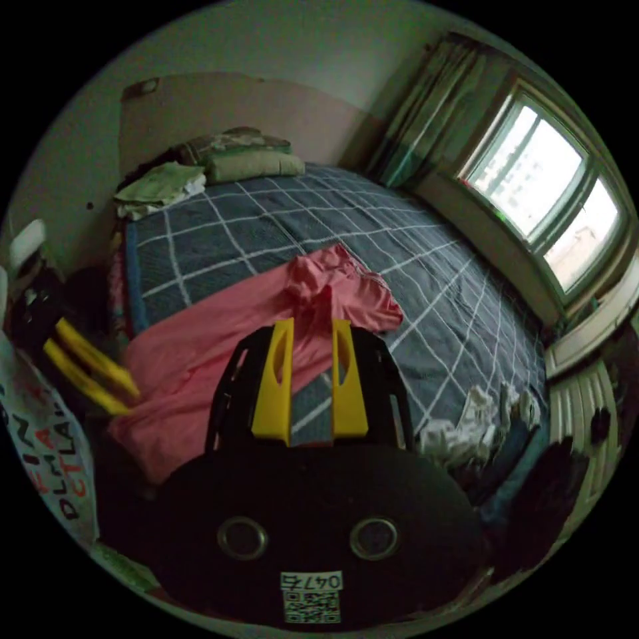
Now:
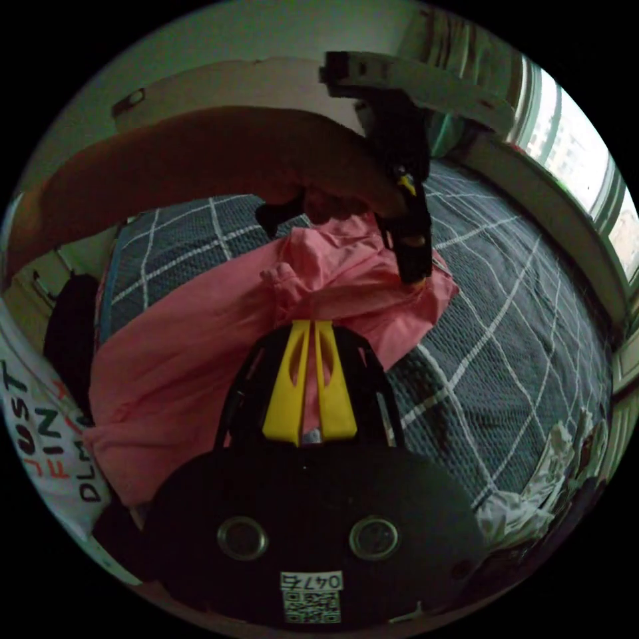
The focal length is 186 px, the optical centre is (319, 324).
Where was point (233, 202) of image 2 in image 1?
[241, 224]
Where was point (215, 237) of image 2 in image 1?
[239, 254]
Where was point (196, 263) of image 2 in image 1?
[228, 272]
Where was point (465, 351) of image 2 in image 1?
[397, 334]
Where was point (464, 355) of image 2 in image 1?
[396, 336]
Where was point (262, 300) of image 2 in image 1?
[286, 302]
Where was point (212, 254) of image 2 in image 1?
[239, 267]
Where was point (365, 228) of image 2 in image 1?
[338, 259]
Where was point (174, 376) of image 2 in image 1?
[232, 348]
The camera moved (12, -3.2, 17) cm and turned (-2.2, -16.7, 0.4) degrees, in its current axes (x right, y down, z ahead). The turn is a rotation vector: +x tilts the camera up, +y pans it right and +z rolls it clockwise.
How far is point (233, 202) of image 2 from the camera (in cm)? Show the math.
In image 1: (241, 224)
Lens distortion: too large to triangulate
Estimated depth ≈ 37.1 cm
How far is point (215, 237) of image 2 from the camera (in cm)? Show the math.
In image 1: (239, 254)
Lens distortion: too large to triangulate
Estimated depth ≈ 30.1 cm
